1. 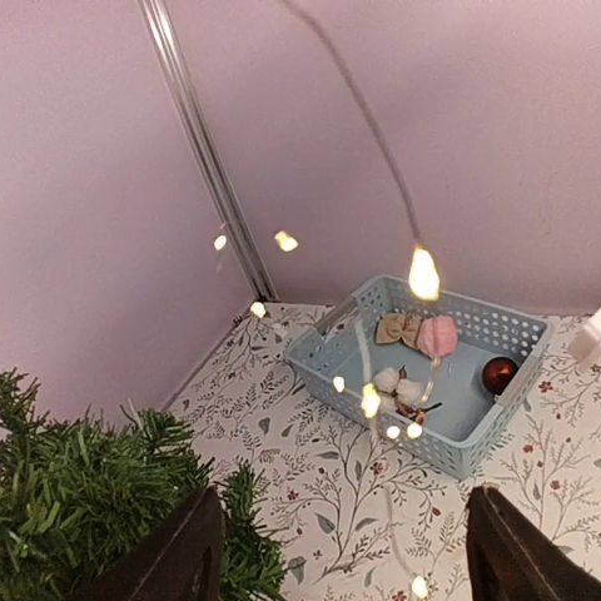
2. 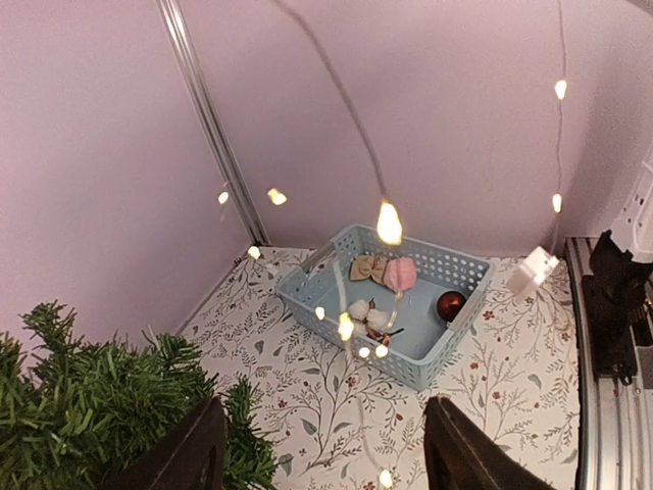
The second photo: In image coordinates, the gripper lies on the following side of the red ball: left.
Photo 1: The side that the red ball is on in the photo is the right.
